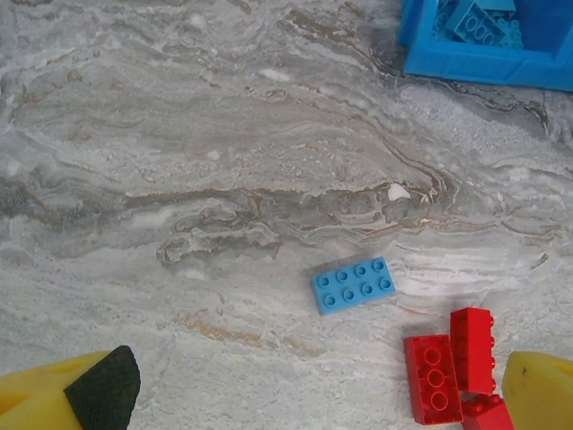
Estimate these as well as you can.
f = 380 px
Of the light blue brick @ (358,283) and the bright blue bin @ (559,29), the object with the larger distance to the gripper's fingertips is the bright blue bin.
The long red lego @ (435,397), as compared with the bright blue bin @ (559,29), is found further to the left in the image.
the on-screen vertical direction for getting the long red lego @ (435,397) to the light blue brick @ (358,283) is up
